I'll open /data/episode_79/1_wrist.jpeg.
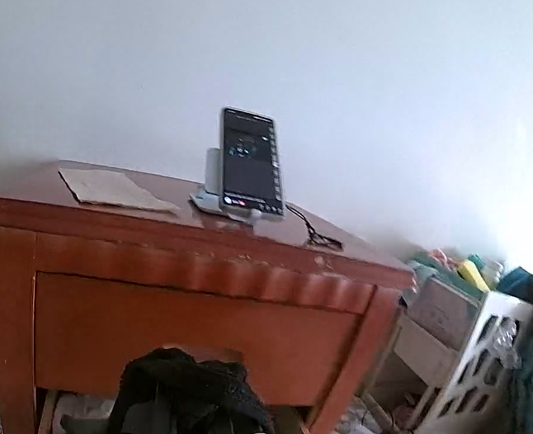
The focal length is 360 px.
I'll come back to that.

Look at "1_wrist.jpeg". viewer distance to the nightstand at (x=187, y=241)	311 millimetres
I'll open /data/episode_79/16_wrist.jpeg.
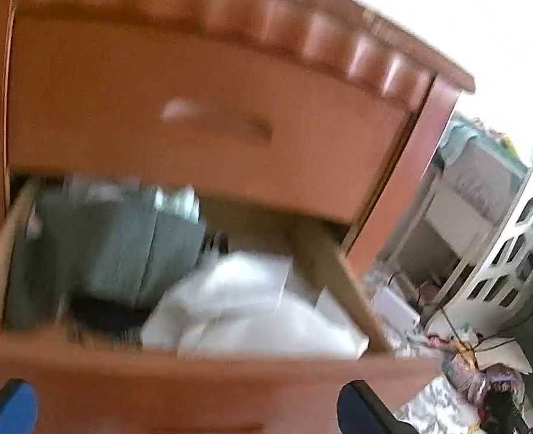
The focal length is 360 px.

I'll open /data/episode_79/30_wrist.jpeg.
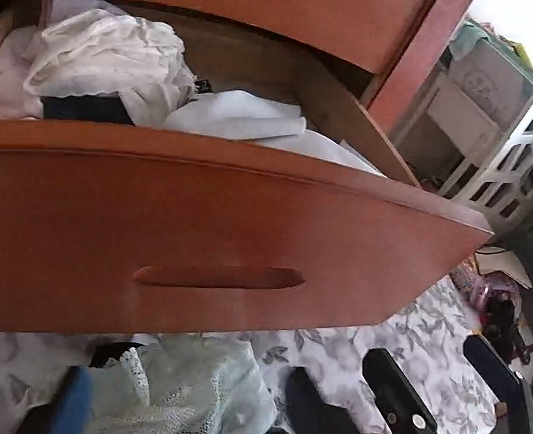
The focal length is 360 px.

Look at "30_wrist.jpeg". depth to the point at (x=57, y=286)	155 millimetres
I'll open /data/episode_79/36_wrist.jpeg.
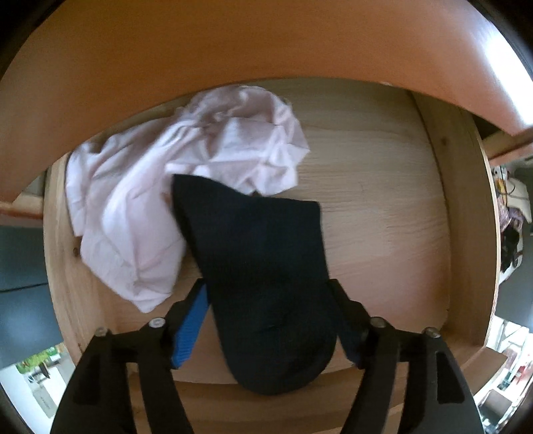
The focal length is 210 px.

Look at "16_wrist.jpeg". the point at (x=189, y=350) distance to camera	278 millimetres
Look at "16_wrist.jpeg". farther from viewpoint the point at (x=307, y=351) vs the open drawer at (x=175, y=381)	The point at (x=307, y=351)
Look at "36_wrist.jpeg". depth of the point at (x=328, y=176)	171 millimetres
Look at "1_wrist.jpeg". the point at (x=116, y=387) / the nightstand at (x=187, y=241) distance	197 millimetres
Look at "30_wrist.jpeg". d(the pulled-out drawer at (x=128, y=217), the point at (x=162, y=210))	14 millimetres
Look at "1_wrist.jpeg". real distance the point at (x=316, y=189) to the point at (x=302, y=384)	463 millimetres
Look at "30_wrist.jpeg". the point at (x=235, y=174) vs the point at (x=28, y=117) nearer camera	The point at (x=235, y=174)
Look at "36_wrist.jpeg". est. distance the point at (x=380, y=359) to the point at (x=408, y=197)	182 millimetres
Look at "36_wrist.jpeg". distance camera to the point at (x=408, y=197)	171 millimetres
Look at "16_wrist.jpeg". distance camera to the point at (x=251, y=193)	361 millimetres
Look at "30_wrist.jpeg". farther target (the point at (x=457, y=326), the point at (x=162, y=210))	The point at (x=457, y=326)
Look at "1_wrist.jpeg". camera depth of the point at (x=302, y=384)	437 millimetres
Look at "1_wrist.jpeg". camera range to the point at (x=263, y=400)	423 millimetres
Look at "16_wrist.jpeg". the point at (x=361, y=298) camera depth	367 millimetres
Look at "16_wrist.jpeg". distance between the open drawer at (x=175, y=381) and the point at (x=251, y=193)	217 millimetres
